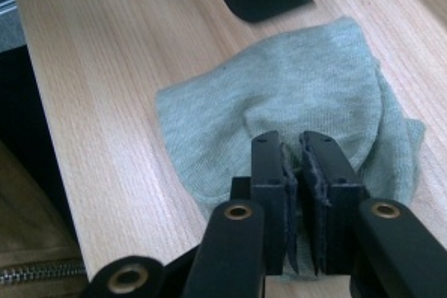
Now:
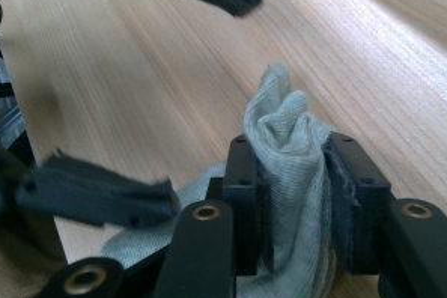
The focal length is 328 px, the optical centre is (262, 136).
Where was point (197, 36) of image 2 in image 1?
hidden
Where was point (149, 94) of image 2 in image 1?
[198, 48]
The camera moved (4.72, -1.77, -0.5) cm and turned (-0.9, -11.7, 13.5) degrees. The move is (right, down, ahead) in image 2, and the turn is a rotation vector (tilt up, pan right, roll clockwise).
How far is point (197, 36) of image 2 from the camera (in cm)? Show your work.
Same point in image 1: hidden, so can't triangulate
Estimated depth ≈ 15.9 cm
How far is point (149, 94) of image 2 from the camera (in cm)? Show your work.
Same point in image 1: (198, 48)
Lens distortion: small
Corrected for the turn = (198, 48) rotated by (0.9, 11.7, -13.5) degrees = (246, 54)
Parallax in x = 246 - 149 = 97 px
Pixels from centre = 246 - 262 = -16 px
Depth = (focal length · move right - pixels from centre · move ahead) / parallax = (328 · 4.72 - (-16) · (-0.5)) / 97 = (1548.16 - 8) / 97 = 1540.16 / 97 = 15.9 cm
